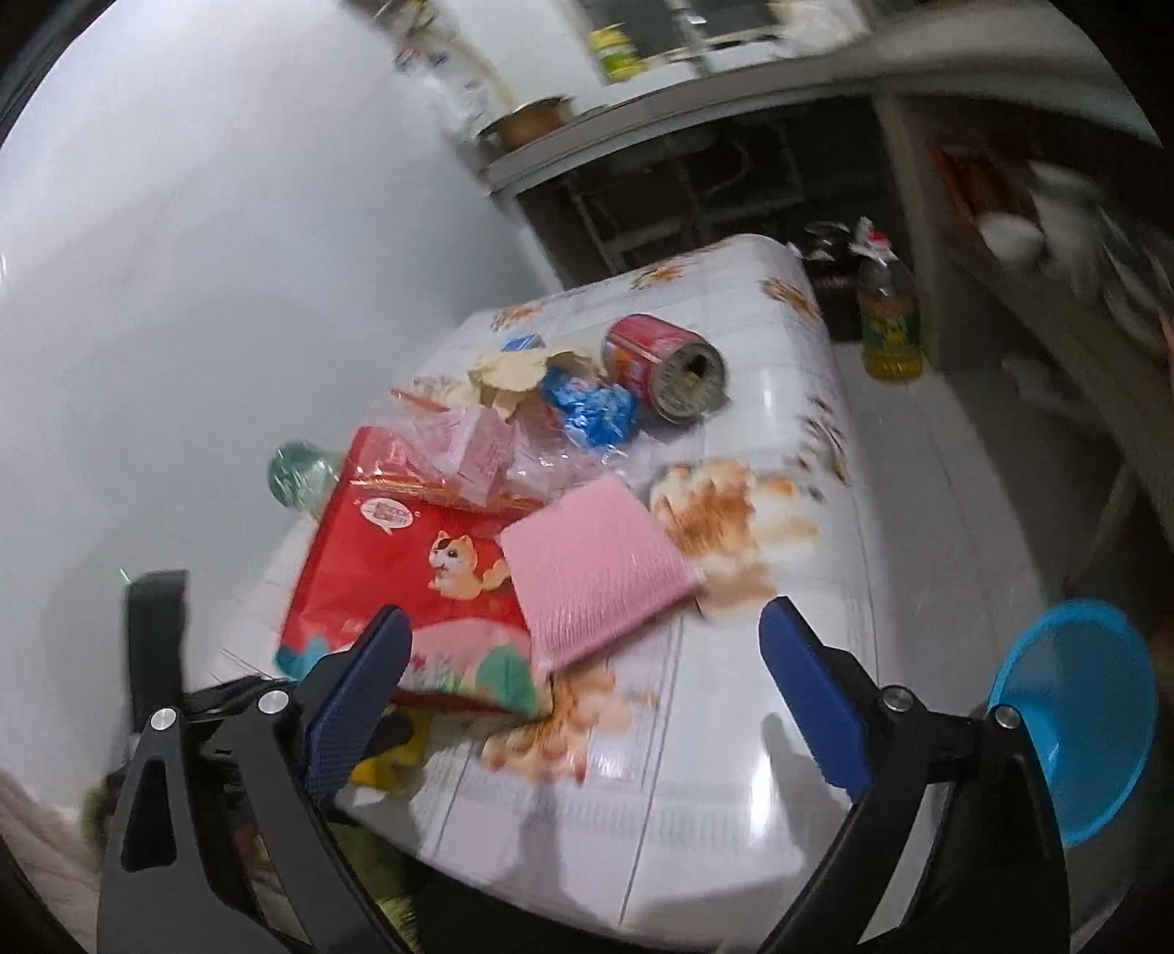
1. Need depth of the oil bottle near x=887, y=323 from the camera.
77.8 cm or so.
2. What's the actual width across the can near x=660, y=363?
Looks like 5.9 cm.
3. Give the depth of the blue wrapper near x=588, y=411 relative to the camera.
It's roughly 31.6 cm from the lens.
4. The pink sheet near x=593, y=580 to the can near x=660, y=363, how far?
roughly 14.5 cm
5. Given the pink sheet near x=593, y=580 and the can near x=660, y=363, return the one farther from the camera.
The can is the farther one.
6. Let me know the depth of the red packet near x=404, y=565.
The depth is 23.1 cm.
